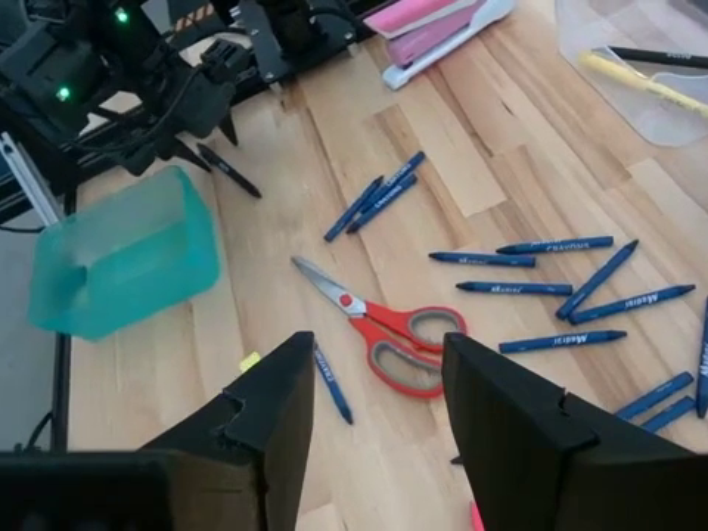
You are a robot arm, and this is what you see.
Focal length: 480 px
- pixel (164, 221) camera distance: 52.5 centimetres
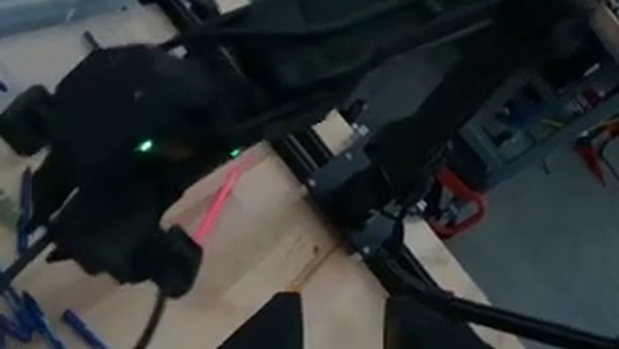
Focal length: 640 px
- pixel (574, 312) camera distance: 321.7 centimetres
